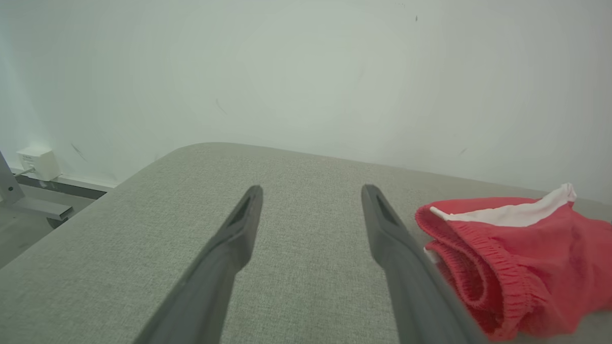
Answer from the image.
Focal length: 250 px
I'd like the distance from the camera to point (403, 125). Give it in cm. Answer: Approx. 55.7 cm.
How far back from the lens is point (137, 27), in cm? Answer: Approx. 54.4 cm.
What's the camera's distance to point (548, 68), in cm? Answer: Approx. 46.9 cm.
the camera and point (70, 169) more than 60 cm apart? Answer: Yes.
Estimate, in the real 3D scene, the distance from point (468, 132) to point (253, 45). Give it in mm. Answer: Approx. 507 mm.
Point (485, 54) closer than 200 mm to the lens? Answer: No.
